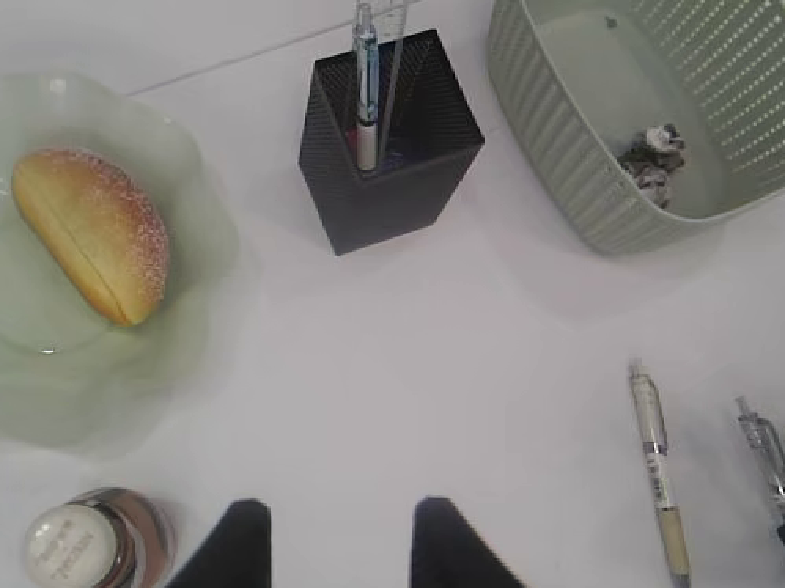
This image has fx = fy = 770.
Exercise: find the lateral displacement from the fingertips to the coffee at x=77, y=547.

The side offset from the fingertips to the coffee at x=77, y=547 works out to 9.4 centimetres to the left.

How much approach distance remains between the fingertips and the coffee at x=77, y=547?

In the pointing direction, the distance still to close between the jaws and the coffee at x=77, y=547 is 13.6 centimetres.

